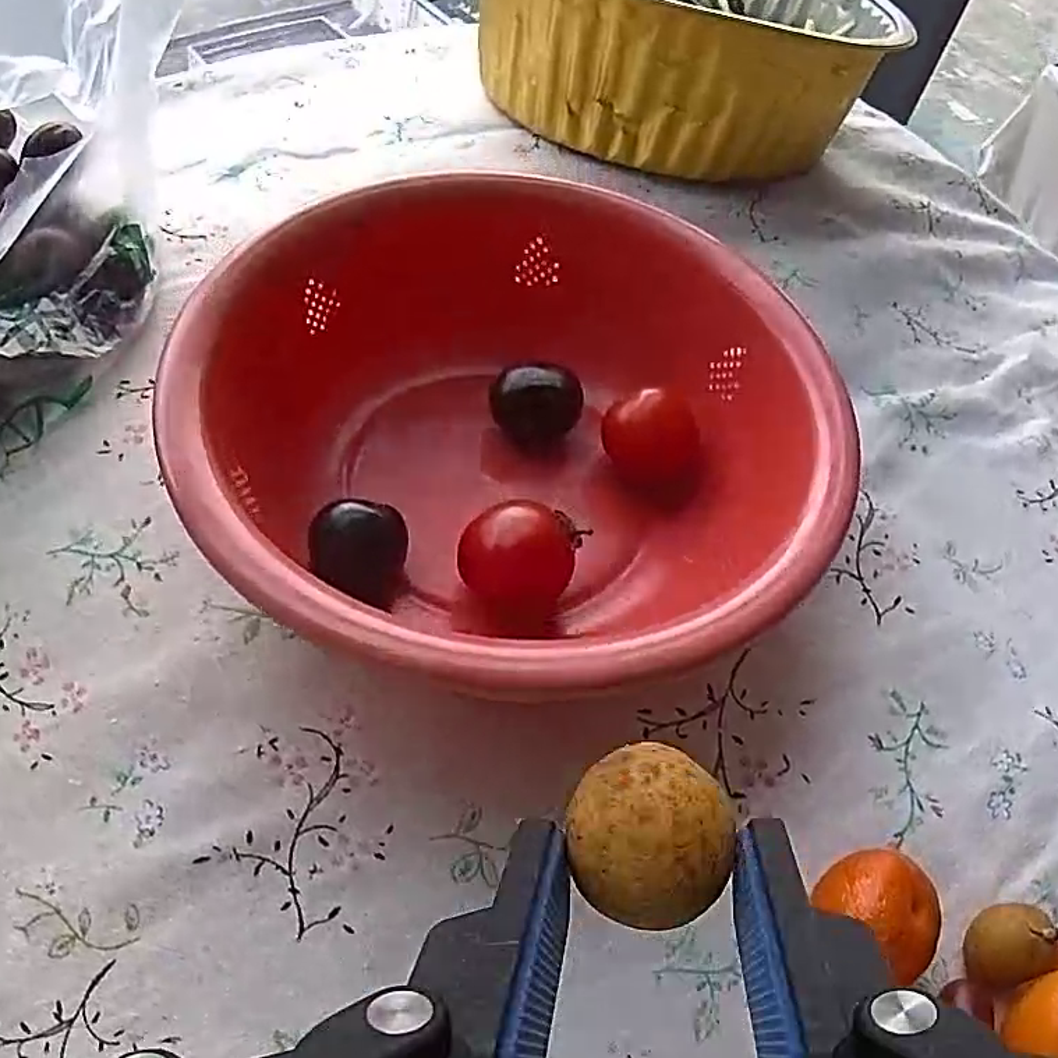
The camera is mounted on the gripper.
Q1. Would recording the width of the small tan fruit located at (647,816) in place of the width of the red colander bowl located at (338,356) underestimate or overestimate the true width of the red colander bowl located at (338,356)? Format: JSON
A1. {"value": "underestimate"}

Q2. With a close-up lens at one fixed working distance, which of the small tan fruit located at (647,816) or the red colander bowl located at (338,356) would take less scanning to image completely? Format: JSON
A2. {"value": "the small tan fruit"}

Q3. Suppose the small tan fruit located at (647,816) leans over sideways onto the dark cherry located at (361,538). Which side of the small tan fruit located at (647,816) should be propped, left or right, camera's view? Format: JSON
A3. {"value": "left"}

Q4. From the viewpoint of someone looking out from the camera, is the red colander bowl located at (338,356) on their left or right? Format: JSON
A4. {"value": "left"}

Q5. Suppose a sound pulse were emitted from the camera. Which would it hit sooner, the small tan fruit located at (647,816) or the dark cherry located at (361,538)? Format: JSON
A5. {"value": "the small tan fruit"}

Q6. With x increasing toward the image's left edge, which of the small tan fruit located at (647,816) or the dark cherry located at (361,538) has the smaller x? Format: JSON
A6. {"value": "the small tan fruit"}

